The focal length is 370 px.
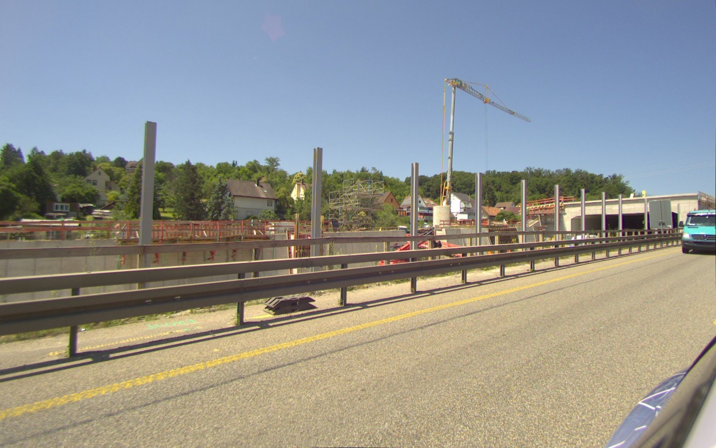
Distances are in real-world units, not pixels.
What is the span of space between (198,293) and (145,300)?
3.65 m

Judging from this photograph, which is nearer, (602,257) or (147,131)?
(147,131)

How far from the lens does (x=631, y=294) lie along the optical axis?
25.4ft

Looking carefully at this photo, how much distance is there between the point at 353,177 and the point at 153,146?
4271 centimetres

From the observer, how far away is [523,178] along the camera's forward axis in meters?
22.1

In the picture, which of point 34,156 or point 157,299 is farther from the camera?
point 34,156

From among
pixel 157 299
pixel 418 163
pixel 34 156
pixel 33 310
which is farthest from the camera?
pixel 34 156

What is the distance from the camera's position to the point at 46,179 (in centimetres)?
7285

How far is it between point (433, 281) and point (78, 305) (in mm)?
25101

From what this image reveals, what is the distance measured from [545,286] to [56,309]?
91.4ft

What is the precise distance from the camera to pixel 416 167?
15469 mm

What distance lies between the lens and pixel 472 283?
921cm

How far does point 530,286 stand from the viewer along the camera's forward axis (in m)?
8.70

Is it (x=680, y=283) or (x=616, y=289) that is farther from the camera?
(x=680, y=283)

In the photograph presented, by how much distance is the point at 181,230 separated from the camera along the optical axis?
26.9 metres

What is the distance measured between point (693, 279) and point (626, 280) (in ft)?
6.47

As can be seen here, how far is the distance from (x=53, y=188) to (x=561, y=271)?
93308mm

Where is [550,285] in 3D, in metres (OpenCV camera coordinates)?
(4.75, 1.52, 8.91)

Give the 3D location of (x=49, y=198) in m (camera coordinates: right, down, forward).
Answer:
(-60.04, -3.98, 73.23)

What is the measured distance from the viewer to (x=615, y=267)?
40.8 ft

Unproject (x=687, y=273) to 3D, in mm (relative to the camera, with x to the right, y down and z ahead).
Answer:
(10042, 1542, 11133)

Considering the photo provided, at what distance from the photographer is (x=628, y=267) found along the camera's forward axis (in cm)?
1246

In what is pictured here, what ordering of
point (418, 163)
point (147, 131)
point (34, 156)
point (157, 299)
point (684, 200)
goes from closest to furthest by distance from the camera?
point (147, 131), point (418, 163), point (157, 299), point (684, 200), point (34, 156)
